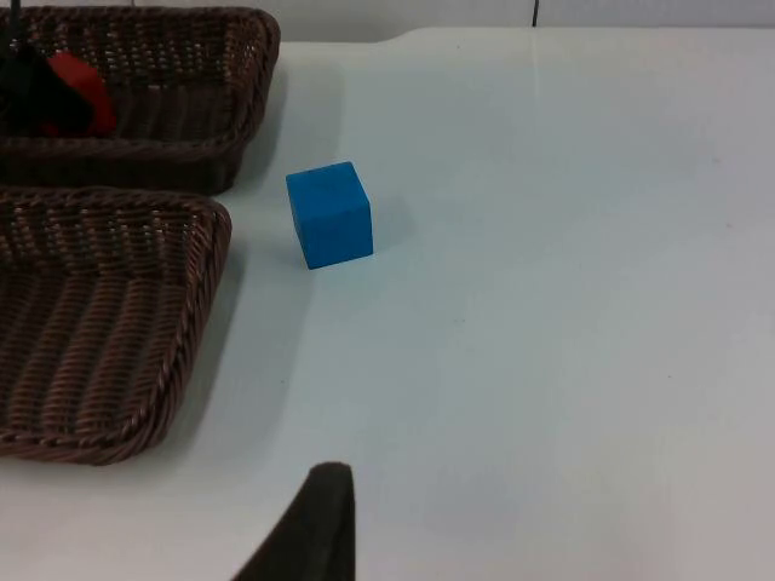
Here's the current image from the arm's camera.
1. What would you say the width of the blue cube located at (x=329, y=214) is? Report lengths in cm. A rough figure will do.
5cm.
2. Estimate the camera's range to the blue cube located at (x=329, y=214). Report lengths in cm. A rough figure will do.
49cm.
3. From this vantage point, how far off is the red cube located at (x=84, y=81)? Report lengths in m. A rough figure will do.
0.56m.
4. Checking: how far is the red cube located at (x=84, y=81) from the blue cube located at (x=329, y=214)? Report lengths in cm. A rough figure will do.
23cm.
